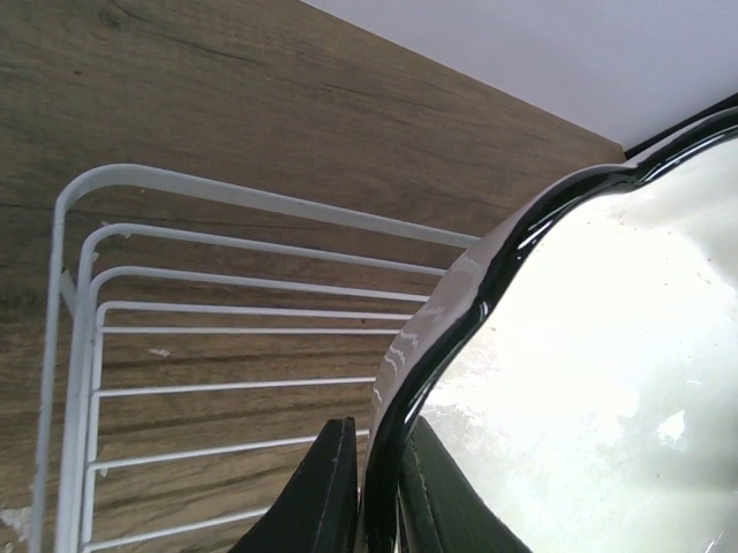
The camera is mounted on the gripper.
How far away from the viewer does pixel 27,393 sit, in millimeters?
198 mm
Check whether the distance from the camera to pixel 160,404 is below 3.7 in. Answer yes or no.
no
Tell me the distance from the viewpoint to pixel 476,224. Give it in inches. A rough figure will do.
17 in
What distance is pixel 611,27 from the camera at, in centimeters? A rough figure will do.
48 cm
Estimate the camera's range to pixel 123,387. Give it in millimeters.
221 mm
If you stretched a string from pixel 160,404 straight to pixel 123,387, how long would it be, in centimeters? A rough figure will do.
2 cm
